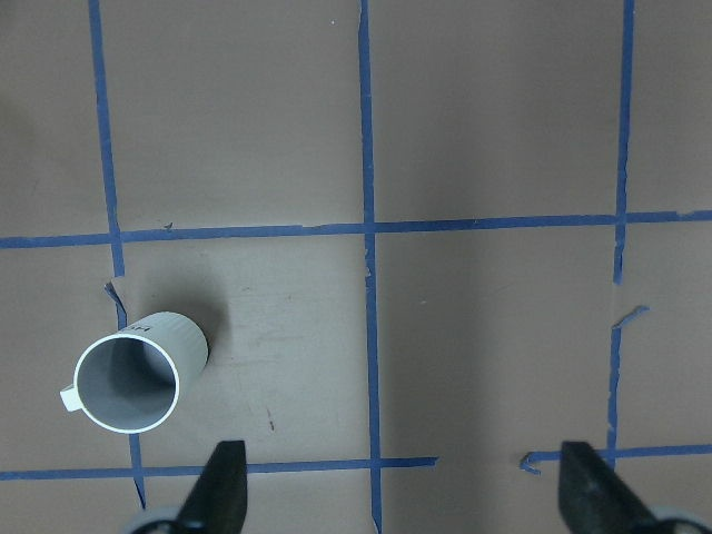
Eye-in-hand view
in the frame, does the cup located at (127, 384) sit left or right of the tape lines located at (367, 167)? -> Left.
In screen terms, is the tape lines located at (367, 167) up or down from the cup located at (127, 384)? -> Up.
